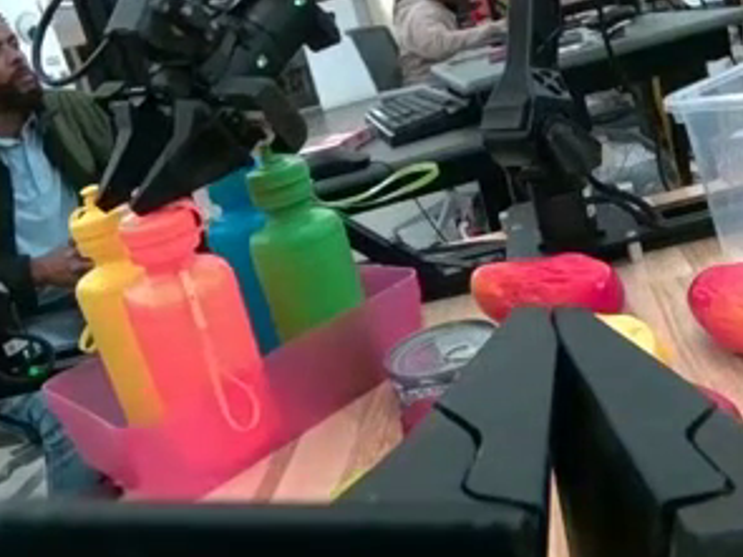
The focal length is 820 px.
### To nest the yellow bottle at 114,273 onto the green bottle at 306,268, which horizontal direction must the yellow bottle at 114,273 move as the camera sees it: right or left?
Right.

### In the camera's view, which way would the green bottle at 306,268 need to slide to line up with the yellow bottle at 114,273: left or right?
Left.

